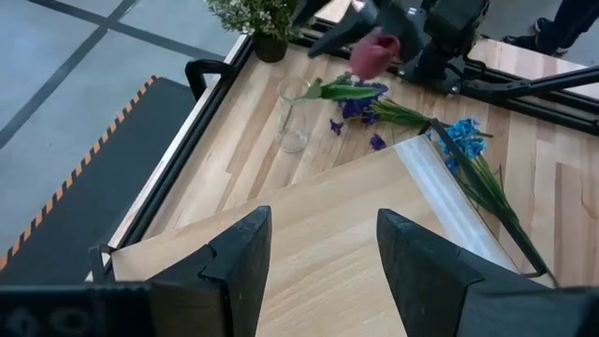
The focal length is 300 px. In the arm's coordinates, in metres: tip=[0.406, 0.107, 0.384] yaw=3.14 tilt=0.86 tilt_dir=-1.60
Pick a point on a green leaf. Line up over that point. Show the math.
Green leaf: pixel (335, 92)
Spot straight below the gripper: (305, 298)
Error right in the image ≈ 0.035 m
Error up in the image ≈ 0.220 m
Image right, in the arm's axes = (cos(yaw), sin(yaw)) = (cos(3.14), sin(3.14)) = (-1.000, 0.002)
Image up, in the arm's axes = (-sin(yaw), cos(yaw)) = (-0.002, -1.000)
Move = error right × image right + error up × image up = 0.035 × (-1.000, 0.002) + 0.220 × (-0.002, -1.000) = (-0.035, -0.220) m
Target = tip + move = (0.406, 0.107) + (-0.035, -0.220) = (0.371, -0.113) m
Distance to move = √((-0.035)² + (-0.220)²) = 0.223 m
Lined up to begin with (within 0.02 m)? 0.223 ≥ 0.02, so no
